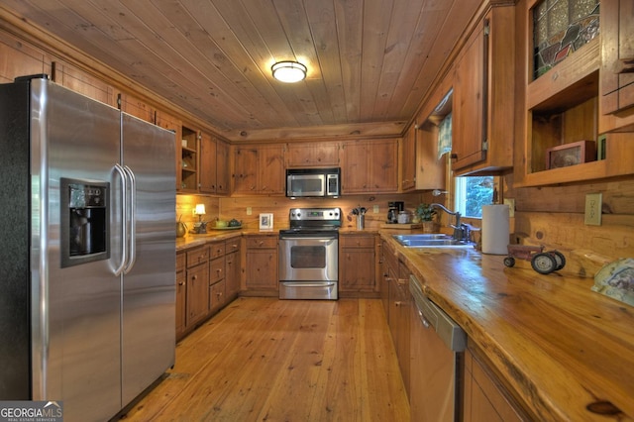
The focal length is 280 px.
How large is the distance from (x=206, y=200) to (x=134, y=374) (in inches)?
105

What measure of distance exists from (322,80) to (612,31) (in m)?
2.05

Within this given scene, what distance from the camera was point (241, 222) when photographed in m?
4.20

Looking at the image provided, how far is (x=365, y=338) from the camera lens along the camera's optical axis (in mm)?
2543

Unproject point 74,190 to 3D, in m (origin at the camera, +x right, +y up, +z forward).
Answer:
(-1.12, 0.09, 1.29)

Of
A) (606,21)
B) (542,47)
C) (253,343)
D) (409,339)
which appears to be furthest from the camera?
(253,343)

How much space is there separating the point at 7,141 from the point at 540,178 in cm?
225

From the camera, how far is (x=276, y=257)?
146 inches

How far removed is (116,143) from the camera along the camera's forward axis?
1.50 m

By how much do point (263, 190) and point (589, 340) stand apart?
3.77 metres

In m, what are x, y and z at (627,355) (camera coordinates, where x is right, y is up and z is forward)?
(0.61, -0.28, 0.55)

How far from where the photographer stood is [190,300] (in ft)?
8.45

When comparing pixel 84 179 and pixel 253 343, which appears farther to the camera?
pixel 253 343

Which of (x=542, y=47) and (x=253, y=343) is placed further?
(x=253, y=343)

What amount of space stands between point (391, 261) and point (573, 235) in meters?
1.24

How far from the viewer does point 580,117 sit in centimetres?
117

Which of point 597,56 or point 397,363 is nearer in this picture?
point 597,56

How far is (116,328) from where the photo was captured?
151 cm

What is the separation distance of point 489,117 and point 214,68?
2.02 meters

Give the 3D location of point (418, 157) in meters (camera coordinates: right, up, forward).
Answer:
(1.08, 0.57, 2.97)

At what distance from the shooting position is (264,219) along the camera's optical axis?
4145 mm

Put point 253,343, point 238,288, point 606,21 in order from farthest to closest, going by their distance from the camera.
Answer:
point 238,288
point 253,343
point 606,21

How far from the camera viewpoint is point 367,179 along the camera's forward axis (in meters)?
3.88
